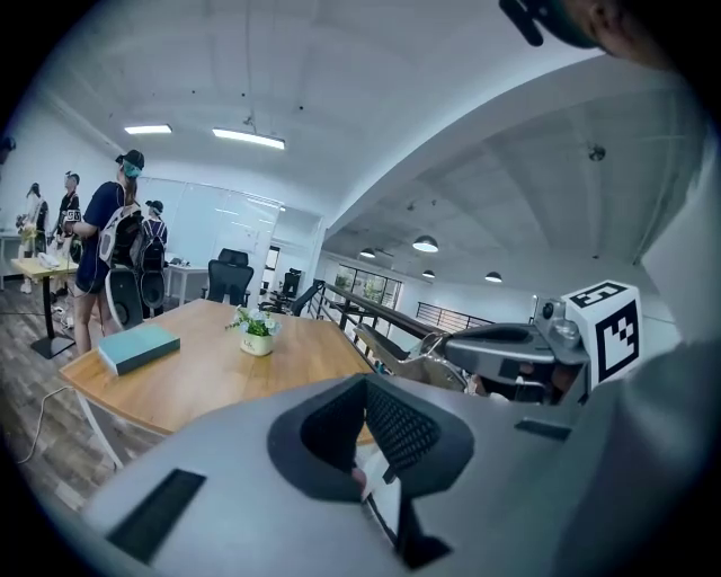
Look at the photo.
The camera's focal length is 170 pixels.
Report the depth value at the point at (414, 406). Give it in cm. About 6.3cm from the camera.
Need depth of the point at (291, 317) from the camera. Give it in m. Estimated at 1.108m.
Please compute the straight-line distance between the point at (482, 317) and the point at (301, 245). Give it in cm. It's about 592.7cm.
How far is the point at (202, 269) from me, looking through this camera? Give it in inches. It's 90.7in away.
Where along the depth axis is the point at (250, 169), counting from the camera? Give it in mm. Depth: 2730mm.
